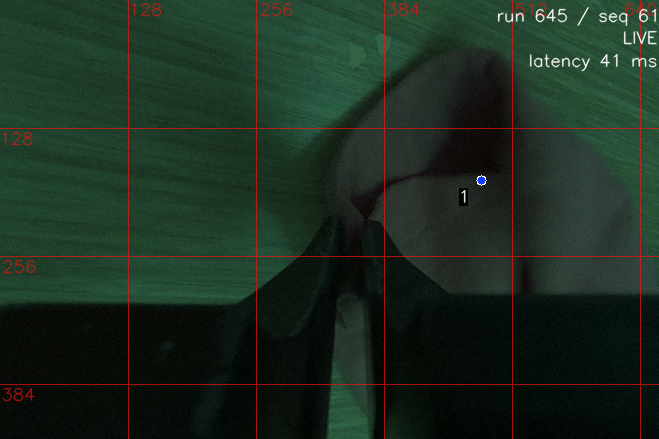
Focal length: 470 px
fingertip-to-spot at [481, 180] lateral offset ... right by 0.048 meters
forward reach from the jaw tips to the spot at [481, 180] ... 0.027 meters
